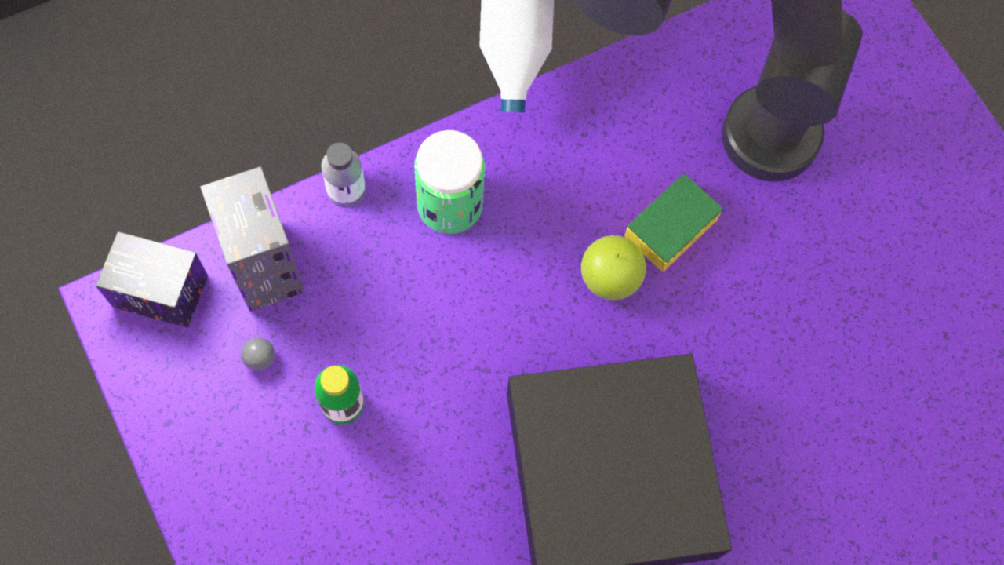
[INFO] depth reading for the ball seen at <257, 354>: 5 feet
[INFO] the spot at pixel <762, 5> or the box seen at <152, 279> nearer camera: the box seen at <152, 279>
[INFO] the jar seen at <449, 181> camera range: 5 feet
[INFO] the spot at pixel <588, 449> depth value: 5 feet
[INFO] viewer distance to the spot at pixel <956, 376>: 5 feet
